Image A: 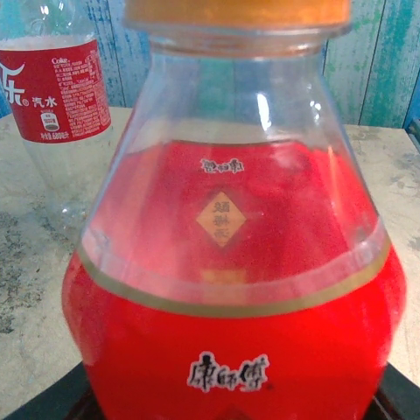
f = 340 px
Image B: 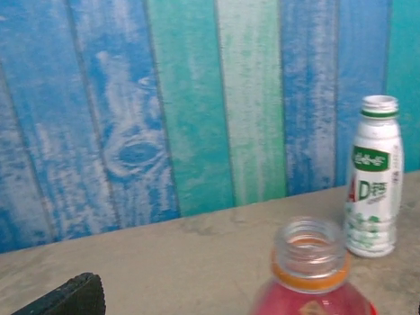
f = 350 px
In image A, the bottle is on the left.
